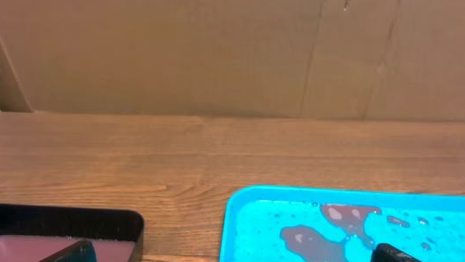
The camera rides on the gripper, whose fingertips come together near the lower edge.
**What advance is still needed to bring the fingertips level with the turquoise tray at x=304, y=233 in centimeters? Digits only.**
18.3

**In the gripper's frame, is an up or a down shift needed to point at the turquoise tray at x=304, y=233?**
down

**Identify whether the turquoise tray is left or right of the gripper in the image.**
right

